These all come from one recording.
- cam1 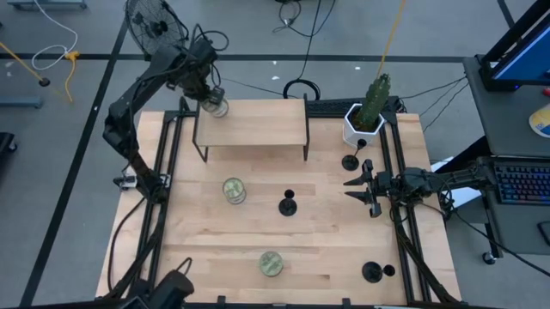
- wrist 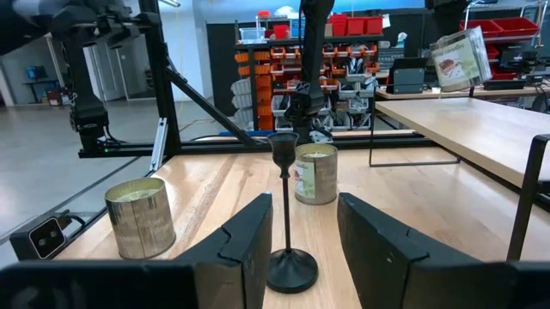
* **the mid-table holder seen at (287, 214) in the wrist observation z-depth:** 30 cm
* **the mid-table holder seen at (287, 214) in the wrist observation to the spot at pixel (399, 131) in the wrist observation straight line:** 64 cm
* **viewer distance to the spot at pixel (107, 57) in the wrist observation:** 463 cm
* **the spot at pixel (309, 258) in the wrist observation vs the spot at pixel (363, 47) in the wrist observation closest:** the spot at pixel (309, 258) in the wrist observation
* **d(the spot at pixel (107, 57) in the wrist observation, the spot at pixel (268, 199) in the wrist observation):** 561 cm
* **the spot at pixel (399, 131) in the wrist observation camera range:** 82 cm
